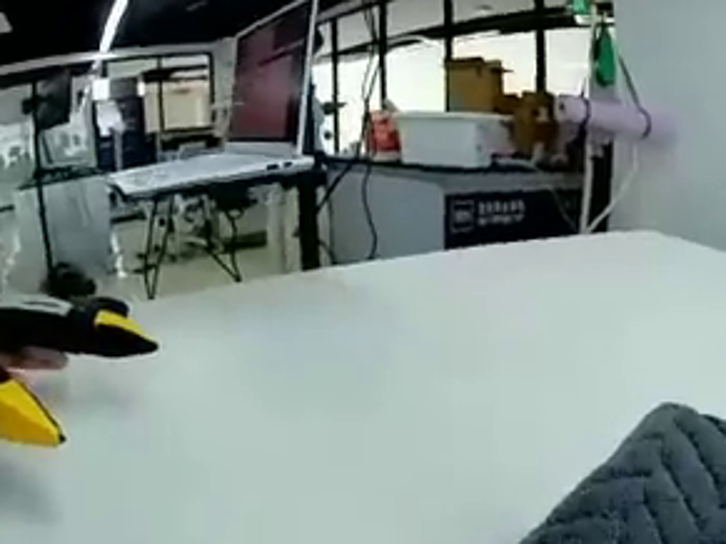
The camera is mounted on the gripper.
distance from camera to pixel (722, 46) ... 2.0 m
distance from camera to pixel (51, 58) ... 5.2 m
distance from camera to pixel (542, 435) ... 0.3 m
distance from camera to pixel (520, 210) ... 2.4 m
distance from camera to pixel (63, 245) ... 3.4 m
